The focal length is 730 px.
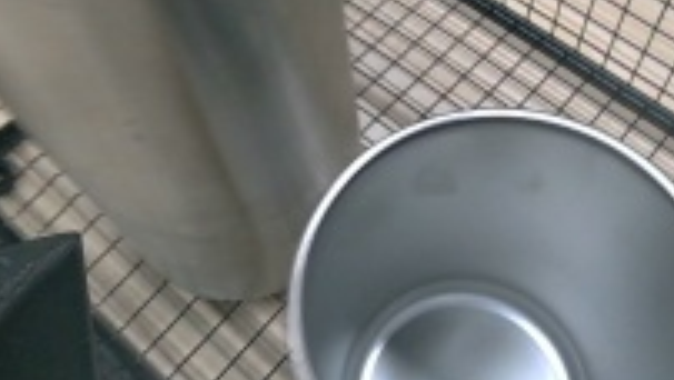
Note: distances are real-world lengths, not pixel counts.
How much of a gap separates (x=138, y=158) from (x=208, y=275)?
0.073 metres

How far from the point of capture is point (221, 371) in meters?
0.246

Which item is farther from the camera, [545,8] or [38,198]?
[545,8]

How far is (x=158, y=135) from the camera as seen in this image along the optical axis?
150mm

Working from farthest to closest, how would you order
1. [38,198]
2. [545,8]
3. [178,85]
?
[545,8], [38,198], [178,85]

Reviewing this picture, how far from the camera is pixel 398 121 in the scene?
291mm

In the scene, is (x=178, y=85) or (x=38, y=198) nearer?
(x=178, y=85)

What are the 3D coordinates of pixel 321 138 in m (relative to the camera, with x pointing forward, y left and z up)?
(0.187, 0.003, 0.013)

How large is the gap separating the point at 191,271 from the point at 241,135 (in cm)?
7.5

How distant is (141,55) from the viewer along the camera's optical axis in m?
0.130

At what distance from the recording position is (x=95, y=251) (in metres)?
0.273

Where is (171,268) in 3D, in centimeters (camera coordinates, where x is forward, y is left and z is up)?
(22.7, 5.0, -2.4)

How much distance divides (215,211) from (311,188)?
0.029 metres

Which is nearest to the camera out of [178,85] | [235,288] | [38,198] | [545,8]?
[178,85]

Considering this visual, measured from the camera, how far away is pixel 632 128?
280 millimetres

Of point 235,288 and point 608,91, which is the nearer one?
point 235,288

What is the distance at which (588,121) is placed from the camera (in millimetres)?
284

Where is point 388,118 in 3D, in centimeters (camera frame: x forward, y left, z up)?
(29.1, -2.1, 2.9)

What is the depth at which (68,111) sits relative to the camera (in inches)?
5.67

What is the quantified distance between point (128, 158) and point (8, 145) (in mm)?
162

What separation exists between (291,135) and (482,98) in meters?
0.140

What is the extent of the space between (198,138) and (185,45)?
2.8cm

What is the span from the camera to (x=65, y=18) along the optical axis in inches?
4.74
